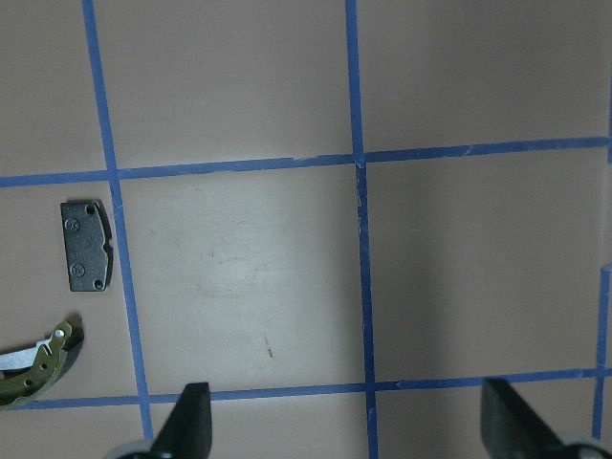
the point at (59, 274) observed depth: 44.9 centimetres.
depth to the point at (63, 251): 44.5 centimetres.
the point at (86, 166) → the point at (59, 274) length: 11.4 centimetres.
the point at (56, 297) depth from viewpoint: 45.3 centimetres.
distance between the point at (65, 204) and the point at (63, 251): 5.1 centimetres.
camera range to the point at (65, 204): 42.9 centimetres.
